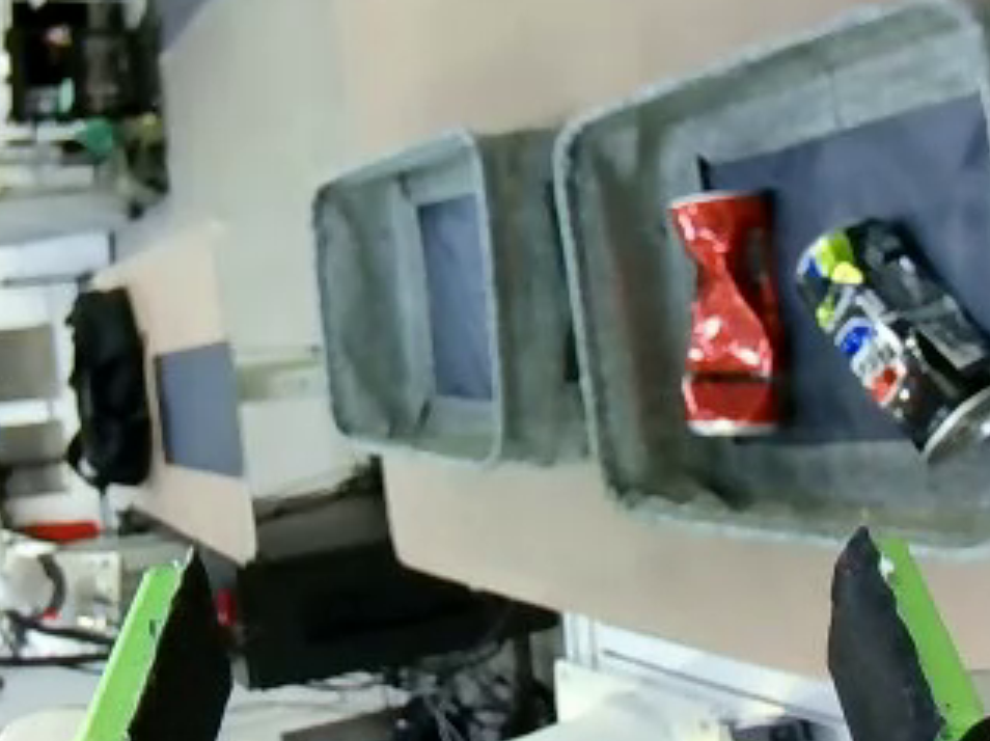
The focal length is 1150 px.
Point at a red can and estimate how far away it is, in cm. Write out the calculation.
Position in the image: (723, 228)
Edge pixels: (721, 196), (738, 438)
Size in the image = sqrt((738 - 721)^2 + (438 - 196)^2) = 243 px
Physical size ≈ 12.5 cm
Depth = focal length * physical size / size in the image = 1150 * 12.5 / 243 = 59.2 cm
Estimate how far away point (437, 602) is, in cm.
208.9
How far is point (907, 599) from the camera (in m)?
0.11
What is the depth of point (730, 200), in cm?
56.8
